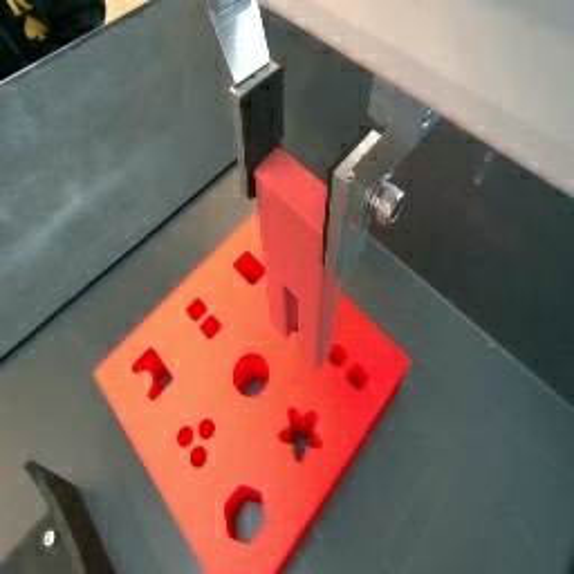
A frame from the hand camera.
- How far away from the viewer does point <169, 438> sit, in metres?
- 0.320 m
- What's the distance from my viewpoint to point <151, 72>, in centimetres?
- 50.3 cm
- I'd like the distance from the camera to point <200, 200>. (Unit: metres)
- 0.522 m
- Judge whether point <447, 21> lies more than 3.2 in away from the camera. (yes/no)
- No
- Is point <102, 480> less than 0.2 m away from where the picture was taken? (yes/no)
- No
